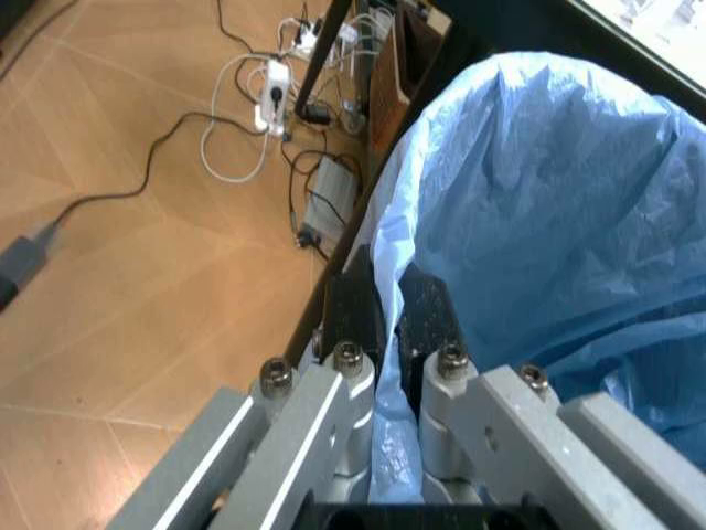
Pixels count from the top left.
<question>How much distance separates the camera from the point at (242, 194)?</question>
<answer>1.058 meters</answer>
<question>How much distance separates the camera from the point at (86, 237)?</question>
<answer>0.819 meters</answer>
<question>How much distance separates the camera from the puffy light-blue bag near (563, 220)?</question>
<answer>0.186 meters</answer>
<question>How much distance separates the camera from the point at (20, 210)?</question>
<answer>0.786 meters</answer>
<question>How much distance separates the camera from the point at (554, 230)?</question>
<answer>0.190 meters</answer>
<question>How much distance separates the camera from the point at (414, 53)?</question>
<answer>1.345 meters</answer>
